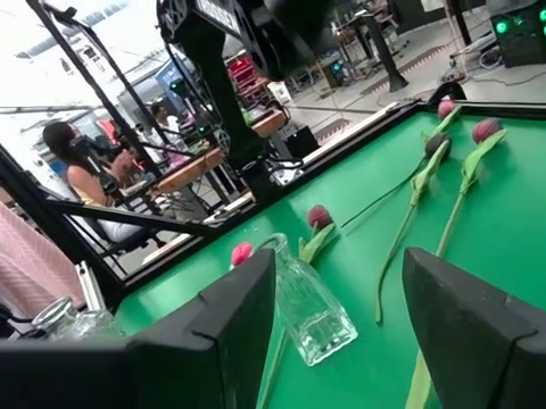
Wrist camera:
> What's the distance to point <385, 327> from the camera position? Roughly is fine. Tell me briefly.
From the lens, point <385, 327> is about 0.32 metres away.
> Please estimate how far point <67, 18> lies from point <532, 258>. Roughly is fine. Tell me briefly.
Measured in 3D, the distance from point <67, 18> to point <532, 258> is 2.40 metres.
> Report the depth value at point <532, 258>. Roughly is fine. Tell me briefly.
The distance between the lens and point <532, 258> is 0.29 metres.
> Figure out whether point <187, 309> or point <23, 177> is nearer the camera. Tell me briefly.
Depth-wise, of point <23, 177> and point <187, 309>, the nearer is point <187, 309>.
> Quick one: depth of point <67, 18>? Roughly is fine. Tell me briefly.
Measured from the camera, point <67, 18> is 2.03 metres away.
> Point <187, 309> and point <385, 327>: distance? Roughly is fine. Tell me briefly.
distance from point <187, 309> to point <385, 327> is roughly 0.28 metres
